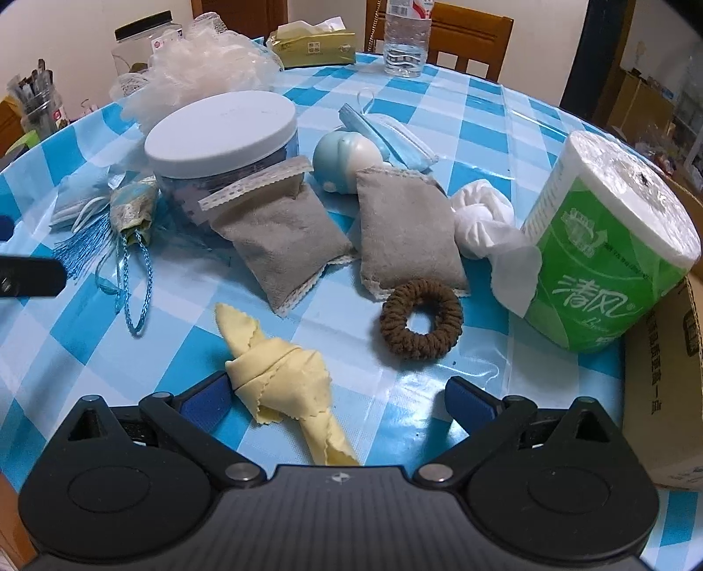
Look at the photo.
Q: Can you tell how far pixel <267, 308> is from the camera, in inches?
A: 6.9 inches
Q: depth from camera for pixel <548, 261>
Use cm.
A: 14.2 centimeters
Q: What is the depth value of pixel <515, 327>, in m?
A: 0.170 meters
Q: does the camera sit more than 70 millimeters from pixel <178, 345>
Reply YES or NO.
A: YES
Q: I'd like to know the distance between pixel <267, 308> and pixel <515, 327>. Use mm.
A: 141 millimeters
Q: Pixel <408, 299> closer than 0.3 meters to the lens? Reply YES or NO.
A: YES
